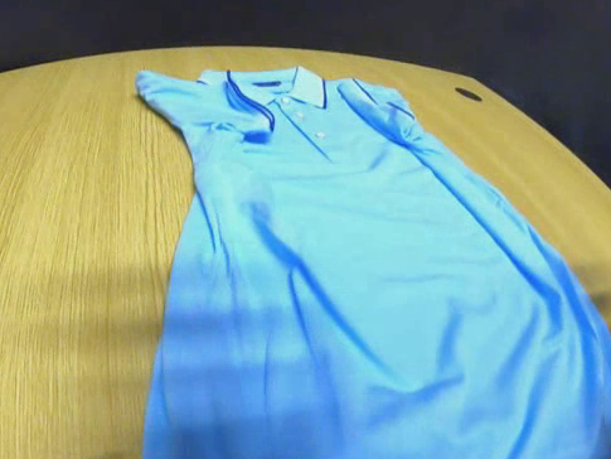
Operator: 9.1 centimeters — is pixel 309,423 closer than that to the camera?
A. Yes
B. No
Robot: B
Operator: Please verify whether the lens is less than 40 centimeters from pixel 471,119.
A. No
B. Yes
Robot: A
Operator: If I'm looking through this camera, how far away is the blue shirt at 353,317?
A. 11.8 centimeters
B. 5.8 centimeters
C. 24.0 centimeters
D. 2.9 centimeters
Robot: C
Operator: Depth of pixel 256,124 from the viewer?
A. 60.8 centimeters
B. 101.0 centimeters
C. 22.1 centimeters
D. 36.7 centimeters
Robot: D
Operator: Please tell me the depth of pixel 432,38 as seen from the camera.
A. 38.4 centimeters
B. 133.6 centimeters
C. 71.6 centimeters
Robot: C
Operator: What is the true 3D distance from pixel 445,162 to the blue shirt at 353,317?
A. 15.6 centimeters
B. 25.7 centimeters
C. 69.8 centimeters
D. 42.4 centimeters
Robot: B
